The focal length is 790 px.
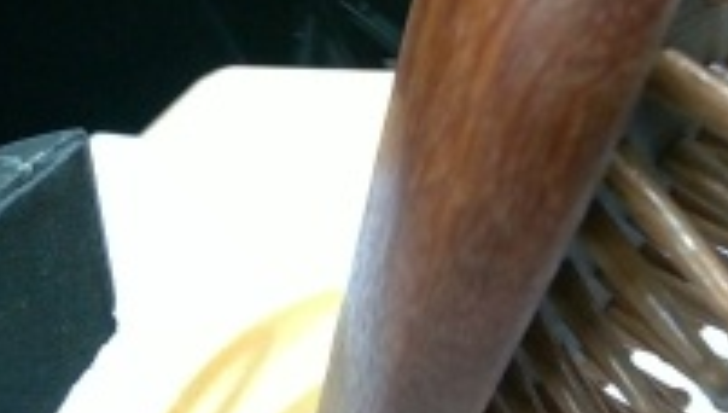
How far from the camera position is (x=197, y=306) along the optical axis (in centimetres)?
37.0

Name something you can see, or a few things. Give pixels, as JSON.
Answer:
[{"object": "wooden hairbrush", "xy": [526, 153]}]

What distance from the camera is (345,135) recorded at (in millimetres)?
433

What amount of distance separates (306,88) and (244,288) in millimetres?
178

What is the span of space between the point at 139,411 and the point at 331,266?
9.7 centimetres

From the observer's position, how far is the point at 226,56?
141.9cm

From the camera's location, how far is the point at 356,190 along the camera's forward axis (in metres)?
0.385

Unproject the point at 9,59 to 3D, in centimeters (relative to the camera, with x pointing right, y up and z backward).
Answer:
(-50.0, 21.0, -115.9)

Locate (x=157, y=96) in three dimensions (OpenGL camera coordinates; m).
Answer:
(-0.338, 0.185, -1.337)

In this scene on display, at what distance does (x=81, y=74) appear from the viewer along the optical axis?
1.236 m

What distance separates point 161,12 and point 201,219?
38.29 inches

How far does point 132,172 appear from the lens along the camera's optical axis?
496 millimetres

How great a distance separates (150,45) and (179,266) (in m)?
0.985

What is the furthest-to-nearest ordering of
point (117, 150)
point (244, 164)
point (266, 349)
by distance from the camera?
1. point (117, 150)
2. point (244, 164)
3. point (266, 349)

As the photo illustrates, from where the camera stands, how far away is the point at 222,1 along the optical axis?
1.401 metres

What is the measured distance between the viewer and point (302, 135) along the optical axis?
1.479ft

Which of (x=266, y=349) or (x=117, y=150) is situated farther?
(x=117, y=150)
